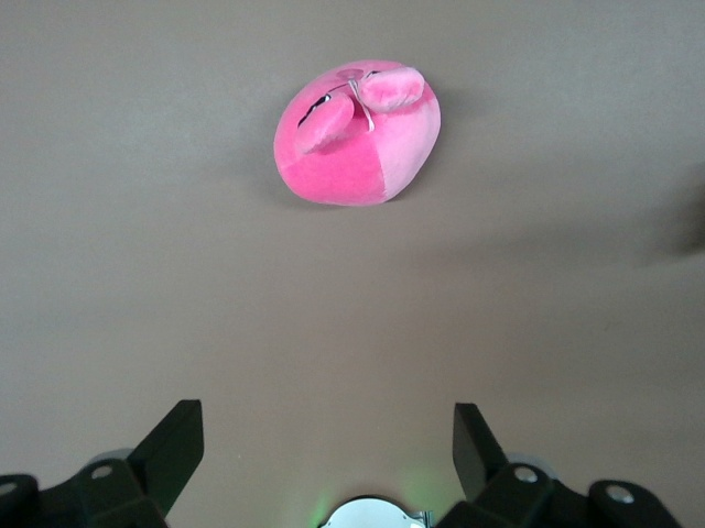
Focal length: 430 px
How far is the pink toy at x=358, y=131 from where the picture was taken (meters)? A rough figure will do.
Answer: 0.37
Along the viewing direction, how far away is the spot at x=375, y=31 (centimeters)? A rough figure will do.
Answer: 51
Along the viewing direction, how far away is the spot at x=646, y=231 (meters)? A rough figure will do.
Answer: 0.55
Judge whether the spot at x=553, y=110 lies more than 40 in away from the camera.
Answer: no
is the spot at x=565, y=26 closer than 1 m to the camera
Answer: yes
